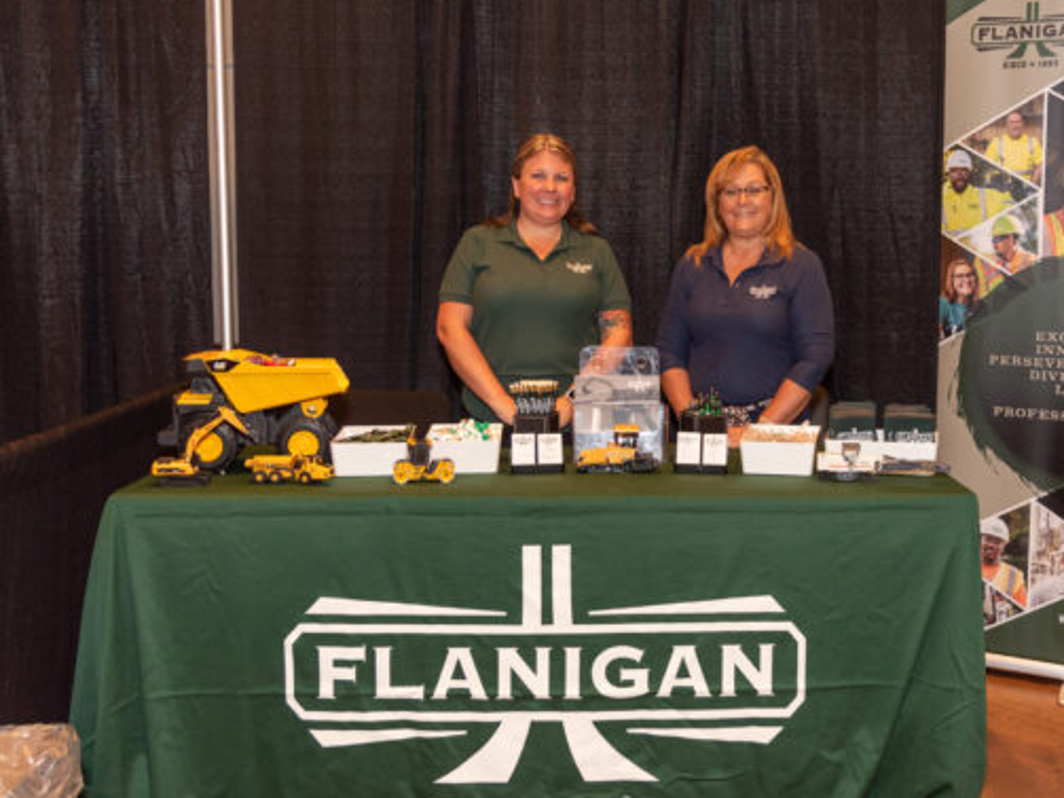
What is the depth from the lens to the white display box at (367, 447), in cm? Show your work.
Edge pixels: (330, 451), (407, 450)
True span parallel to the image plane ~ 15.5 cm
Span in pixels = sqrt((407 - 330)**2 + (451 - 450)**2) = 77 px
Focal length ~ 1140 px
Depth = focal length * true span / span in pixels = 1140 * 15.5 / 77 = 229.5 cm
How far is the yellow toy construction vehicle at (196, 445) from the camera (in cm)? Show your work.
Edge pixels: (152, 476), (232, 410)
True span parallel to the image plane ~ 20.5 cm
Span in pixels = sqrt((232 - 152)**2 + (476 - 410)**2) = 104 px
Depth = focal length * true span / span in pixels = 1140 * 20.5 / 104 = 224.7 cm
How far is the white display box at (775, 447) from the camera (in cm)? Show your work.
Edge pixels: (739, 448), (817, 449)
True span parallel to the image plane ~ 16.0 cm
Span in pixels = sqrt((817 - 739)**2 + (449 - 448)**2) = 78 px
Depth = focal length * true span / span in pixels = 1140 * 16.0 / 78 = 233.8 cm
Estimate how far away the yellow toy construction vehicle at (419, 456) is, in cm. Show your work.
Edge pixels: (392, 466), (455, 466)
True span parallel to the image plane ~ 12.4 cm
Span in pixels = 455 - 392 = 63 px
Depth = focal length * true span / span in pixels = 1140 * 12.4 / 63 = 224.4 cm
